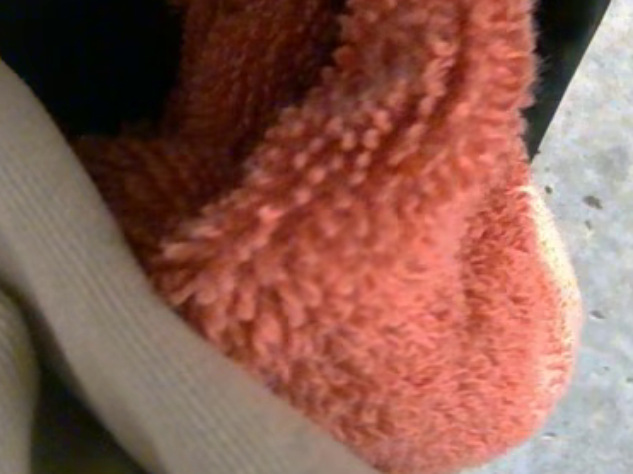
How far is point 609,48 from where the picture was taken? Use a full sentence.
The photo places point 609,48 at a depth of 0.496 metres.
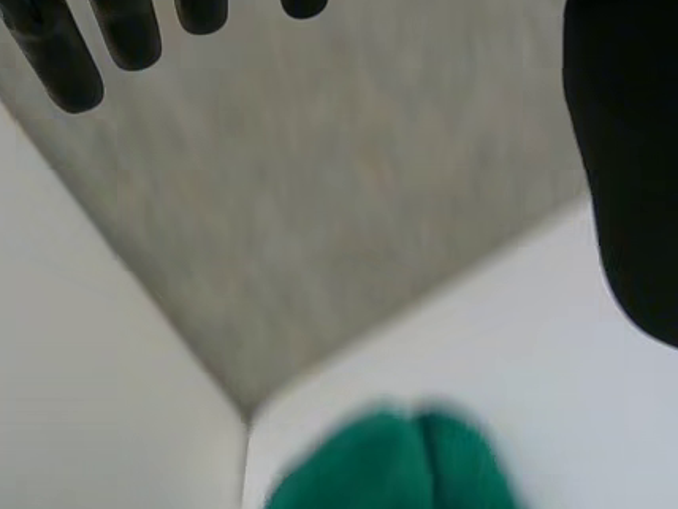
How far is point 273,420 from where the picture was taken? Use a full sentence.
The photo places point 273,420 at a depth of 0.617 metres.
